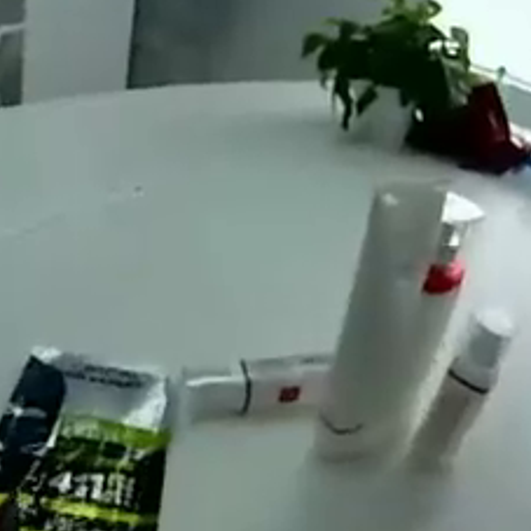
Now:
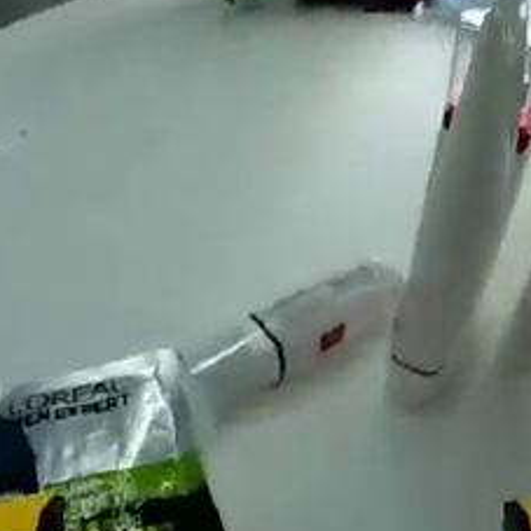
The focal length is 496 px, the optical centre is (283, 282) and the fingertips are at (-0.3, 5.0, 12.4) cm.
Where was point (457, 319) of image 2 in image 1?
[371, 404]
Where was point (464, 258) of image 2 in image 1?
[373, 358]
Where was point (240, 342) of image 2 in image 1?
[226, 377]
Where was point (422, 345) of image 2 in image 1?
[336, 409]
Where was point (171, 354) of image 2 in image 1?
[180, 369]
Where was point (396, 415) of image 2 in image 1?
[319, 465]
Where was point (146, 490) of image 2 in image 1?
[126, 440]
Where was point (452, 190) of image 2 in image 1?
[362, 305]
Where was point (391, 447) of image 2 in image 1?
[309, 487]
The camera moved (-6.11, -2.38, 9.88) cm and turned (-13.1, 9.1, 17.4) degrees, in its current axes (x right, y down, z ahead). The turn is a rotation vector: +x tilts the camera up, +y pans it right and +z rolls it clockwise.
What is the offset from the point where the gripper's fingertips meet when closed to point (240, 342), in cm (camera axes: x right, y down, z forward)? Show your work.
Same point in image 1: (226, 377)
Lens distortion: small
With the camera's turn undone = (226, 377) rotated by (13.1, -9.1, -17.4) degrees = (162, 290)
Disparity in x = 162 − 240 = -78 px
Pixels from centre = 162 − 283 = -121 px
Depth = (focal length × move right − pixels from centre × move ahead) ÷ disparity = (496 × (-6.11) − (-121) × 9.88) ÷ (-78) = (-3030.56 − (-1195.48)) ÷ (-78) = -1835.08 ÷ (-78) = 23.5 cm
Right of the camera = (x − centre x) × depth ÷ focal length = (240 − 283) × 23.5 ÷ 496 = -2.0 cm
Down from the camera = (y − centre y) × depth ÷ focal length = (342 − 282) × 23.5 ÷ 496 = 2.8 cm
Offset = (right, down, depth) − fingertips = (-2.0, 2.8, 23.5) − (-0.3, 5.0, 12.4) = (-1.7, -2.2, 11.1) cm
Between the fingers? no
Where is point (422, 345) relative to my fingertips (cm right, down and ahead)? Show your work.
Same point in image 1: (336, 409)
Lens distortion: small
With the camera's turn undone = (336, 409) rotated by (13.1, -9.1, -17.4) degrees = (275, 285)
Disparity in x = 275 − 422 = -147 px
Pixels from centre = 275 − 283 = -8 px
Depth = (focal length × move right − pixels from centre × move ahead) ÷ disparity = (496 × (-6.11) − (-8) × 9.88) ÷ (-147) = (-3030.56 − (-79.04)) ÷ (-147) = -2951.52 ÷ (-147) = 20.1 cm
Right of the camera ≈ 5.8 cm
Down from the camera ≈ 2.6 cm
Offset = (right, down, depth) − fingertips = (5.8, 2.6, 20.1) − (-0.3, 5.0, 12.4) = (6.1, -2.4, 7.7) cm
Between the fingers? no
